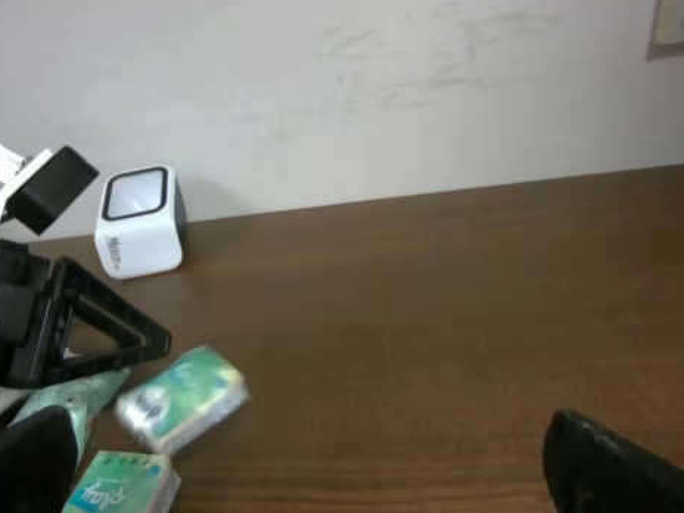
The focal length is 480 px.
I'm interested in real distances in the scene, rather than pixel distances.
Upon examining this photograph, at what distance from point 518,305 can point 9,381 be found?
35.6 centimetres

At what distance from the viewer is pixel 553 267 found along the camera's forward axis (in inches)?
17.61

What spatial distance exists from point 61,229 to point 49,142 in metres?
0.126

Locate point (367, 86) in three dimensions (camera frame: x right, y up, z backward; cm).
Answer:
(3.0, 20.1, -56.9)

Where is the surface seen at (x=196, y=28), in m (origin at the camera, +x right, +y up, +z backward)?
(-0.167, 0.262, -0.537)

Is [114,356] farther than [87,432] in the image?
No

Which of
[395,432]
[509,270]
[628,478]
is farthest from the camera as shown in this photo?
[509,270]

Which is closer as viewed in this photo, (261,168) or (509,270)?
(509,270)

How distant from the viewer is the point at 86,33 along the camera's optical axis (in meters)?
0.537

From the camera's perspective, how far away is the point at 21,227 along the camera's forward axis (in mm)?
662

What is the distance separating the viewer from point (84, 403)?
12.10 inches

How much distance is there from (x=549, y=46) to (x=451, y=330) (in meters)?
0.367

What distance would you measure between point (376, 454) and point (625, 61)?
0.524 meters

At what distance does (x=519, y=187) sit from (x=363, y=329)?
321 millimetres

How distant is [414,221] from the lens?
561 mm

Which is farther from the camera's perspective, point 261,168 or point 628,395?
point 261,168

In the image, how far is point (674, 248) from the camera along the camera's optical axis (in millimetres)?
450

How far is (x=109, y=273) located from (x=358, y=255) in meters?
0.279

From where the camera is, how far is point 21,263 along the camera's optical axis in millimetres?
224

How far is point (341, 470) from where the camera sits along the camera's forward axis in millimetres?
285

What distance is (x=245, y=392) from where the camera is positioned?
322 millimetres

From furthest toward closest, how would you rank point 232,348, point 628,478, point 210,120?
1. point 210,120
2. point 232,348
3. point 628,478

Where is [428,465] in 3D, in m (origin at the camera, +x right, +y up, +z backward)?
(0.050, -0.122, -0.283)
